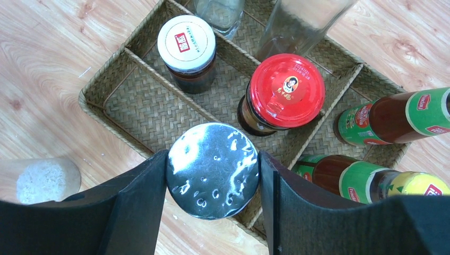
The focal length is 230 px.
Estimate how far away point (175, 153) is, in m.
0.13
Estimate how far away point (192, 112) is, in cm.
32.7
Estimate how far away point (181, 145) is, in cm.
13.4
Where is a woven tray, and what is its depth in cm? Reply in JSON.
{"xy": [131, 98], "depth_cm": 32.6}
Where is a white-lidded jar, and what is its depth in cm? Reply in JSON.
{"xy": [186, 37], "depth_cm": 23.8}
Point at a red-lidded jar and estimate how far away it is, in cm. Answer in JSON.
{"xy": [282, 101], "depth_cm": 19.3}
